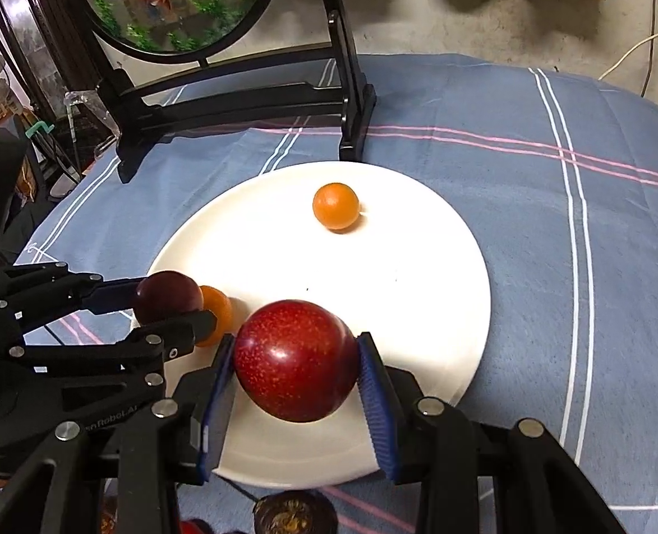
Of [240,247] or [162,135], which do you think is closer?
[240,247]

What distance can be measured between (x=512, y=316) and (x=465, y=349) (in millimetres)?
52

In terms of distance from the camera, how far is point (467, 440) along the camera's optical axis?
67 millimetres

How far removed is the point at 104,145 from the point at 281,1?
903 mm

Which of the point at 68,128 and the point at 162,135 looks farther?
the point at 68,128

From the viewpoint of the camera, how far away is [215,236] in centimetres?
29.3

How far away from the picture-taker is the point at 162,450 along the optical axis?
0.200ft

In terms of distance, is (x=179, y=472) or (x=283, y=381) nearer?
(x=179, y=472)

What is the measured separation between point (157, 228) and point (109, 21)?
0.949ft

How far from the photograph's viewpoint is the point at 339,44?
27.7cm

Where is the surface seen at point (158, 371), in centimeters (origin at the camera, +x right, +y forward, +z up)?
(-6.8, 12.3, -4.3)

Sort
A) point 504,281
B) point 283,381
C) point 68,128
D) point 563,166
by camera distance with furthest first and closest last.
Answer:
point 68,128, point 563,166, point 504,281, point 283,381

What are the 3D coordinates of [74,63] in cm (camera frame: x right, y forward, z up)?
(-105.6, 96.5, 86.1)

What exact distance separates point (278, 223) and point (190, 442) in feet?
0.790

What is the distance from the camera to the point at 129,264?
316 millimetres

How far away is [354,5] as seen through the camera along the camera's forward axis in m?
0.756

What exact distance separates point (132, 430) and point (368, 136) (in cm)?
34.8

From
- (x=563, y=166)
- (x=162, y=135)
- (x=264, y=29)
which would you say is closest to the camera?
(x=563, y=166)

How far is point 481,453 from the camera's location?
68 mm

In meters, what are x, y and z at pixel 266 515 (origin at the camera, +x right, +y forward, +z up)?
(-0.031, 0.154, -0.140)

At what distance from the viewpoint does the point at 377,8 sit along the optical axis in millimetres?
746

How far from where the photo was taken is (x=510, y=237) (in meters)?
0.236

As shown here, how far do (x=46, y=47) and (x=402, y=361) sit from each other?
1.733 meters
